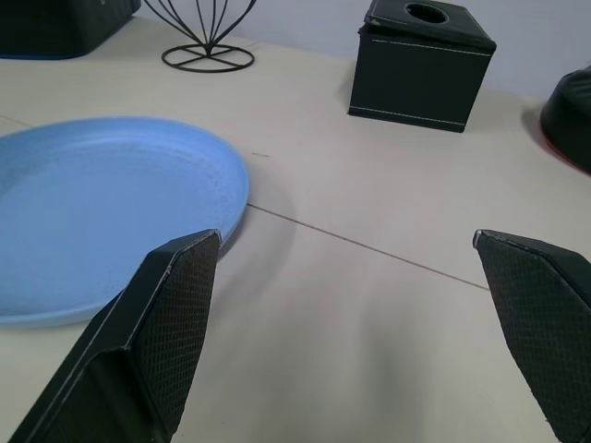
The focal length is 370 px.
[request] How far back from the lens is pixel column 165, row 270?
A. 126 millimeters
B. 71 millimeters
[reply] B
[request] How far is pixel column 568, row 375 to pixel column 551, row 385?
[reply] 6 millimeters
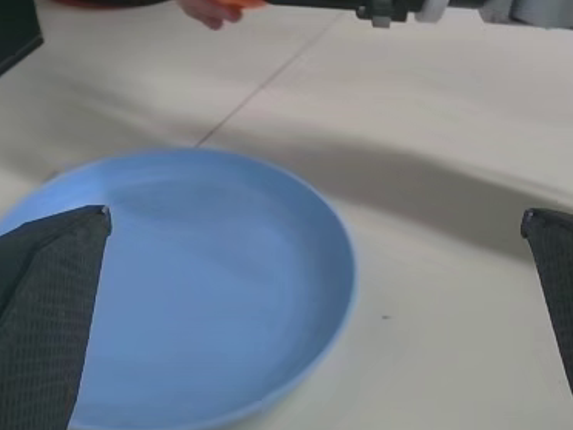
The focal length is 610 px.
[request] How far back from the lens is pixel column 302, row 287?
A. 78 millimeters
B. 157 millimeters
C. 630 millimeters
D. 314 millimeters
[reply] D
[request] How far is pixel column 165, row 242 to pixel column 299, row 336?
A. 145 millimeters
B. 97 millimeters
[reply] B
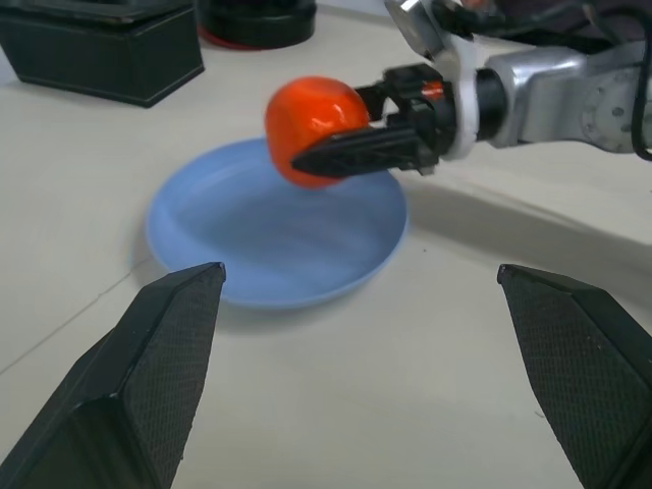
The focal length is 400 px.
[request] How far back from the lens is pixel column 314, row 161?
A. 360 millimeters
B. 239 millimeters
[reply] B
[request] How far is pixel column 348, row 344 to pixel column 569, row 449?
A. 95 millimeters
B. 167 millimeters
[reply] B
